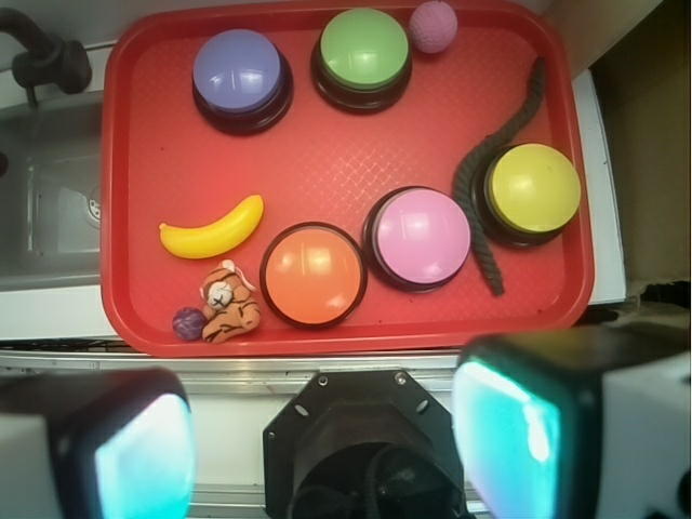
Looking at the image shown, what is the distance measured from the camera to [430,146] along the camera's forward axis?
1.039 ft

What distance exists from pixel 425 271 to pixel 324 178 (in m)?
0.118

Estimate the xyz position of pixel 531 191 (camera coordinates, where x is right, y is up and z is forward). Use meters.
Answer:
(0.166, 0.060, 0.286)

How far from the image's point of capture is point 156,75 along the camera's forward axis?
320 mm

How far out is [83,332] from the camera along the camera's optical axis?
0.305 meters

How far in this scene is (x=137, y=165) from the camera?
1.024ft

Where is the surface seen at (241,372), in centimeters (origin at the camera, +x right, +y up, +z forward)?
(-7.0, -8.7, 28.7)

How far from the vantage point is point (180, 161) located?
312mm

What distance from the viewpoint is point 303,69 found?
1.057ft

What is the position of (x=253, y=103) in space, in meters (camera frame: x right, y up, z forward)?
(-0.063, 0.135, 0.294)

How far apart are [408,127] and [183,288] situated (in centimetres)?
24.3

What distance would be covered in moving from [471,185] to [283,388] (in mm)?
234

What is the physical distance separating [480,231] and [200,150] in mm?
254

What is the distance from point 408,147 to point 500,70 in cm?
12.0

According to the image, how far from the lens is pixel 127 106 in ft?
1.034

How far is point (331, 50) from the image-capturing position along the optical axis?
292 mm

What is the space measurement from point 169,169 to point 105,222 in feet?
0.231

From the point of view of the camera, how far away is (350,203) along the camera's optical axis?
0.311m
